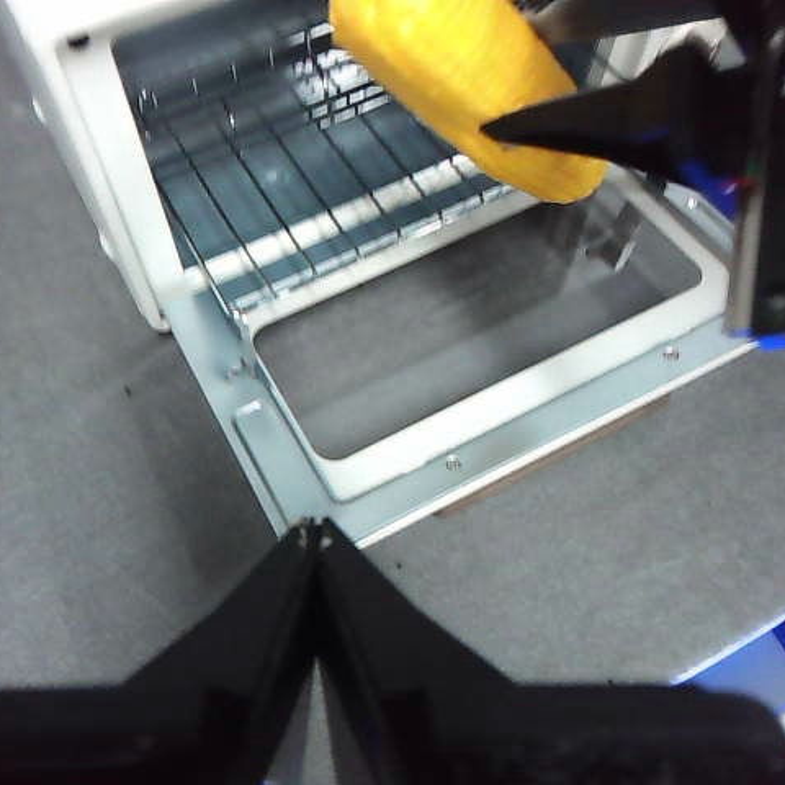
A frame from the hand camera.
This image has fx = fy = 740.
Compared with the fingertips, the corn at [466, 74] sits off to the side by 5.5 centimeters right.
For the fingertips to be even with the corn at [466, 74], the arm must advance 19.5 centimeters.
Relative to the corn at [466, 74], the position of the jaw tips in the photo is lower.
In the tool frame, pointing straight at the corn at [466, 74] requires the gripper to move up.
